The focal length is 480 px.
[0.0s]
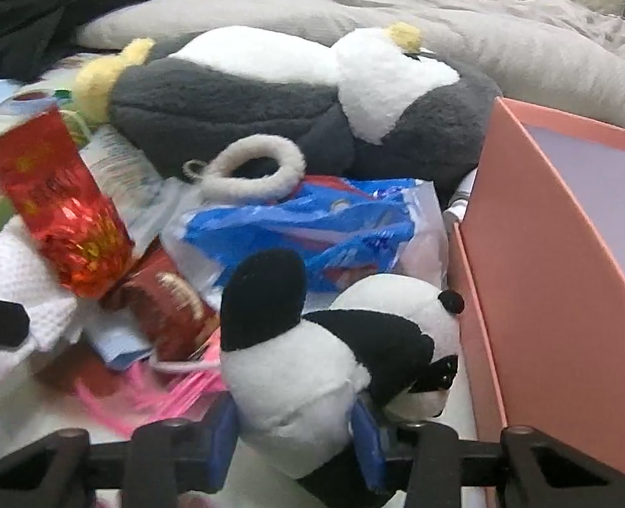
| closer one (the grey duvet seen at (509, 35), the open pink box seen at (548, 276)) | the open pink box |
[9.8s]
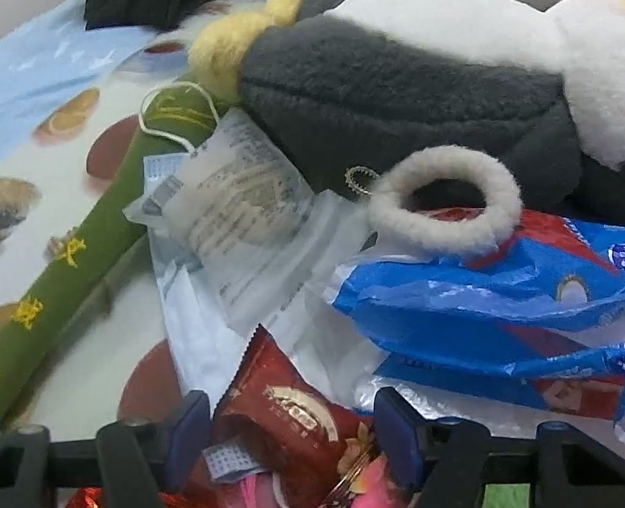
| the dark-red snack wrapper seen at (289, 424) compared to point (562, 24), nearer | the dark-red snack wrapper seen at (289, 424) |
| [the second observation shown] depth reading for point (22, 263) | 26 cm |
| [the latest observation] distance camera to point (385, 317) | 17 cm |
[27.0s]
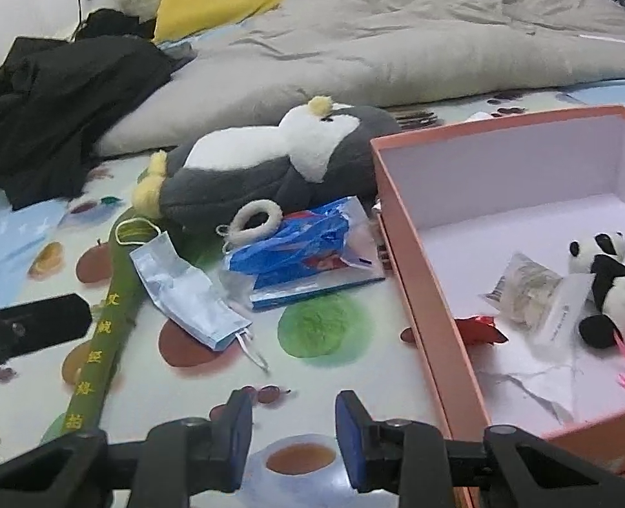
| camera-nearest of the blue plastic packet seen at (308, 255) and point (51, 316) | point (51, 316) |
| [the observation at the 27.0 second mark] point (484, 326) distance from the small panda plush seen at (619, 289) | 13 cm |
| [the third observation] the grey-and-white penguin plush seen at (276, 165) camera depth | 54 cm |
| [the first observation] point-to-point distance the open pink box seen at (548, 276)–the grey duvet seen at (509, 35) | 49 cm |
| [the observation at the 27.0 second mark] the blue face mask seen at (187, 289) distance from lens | 49 cm |
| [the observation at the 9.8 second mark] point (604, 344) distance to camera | 14 cm |
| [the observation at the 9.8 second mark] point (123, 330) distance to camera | 22 cm |
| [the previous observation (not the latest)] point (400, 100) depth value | 19 cm |
